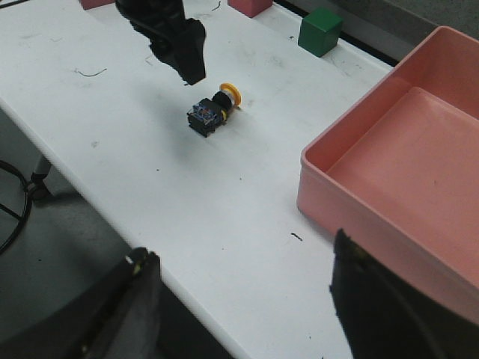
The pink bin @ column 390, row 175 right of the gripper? yes
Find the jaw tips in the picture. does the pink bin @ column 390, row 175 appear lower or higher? higher
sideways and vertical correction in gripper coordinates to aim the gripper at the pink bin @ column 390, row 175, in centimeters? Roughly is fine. right by 19 / down by 10
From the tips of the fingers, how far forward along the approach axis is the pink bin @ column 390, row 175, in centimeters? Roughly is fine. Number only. 35
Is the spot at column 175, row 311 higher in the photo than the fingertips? no
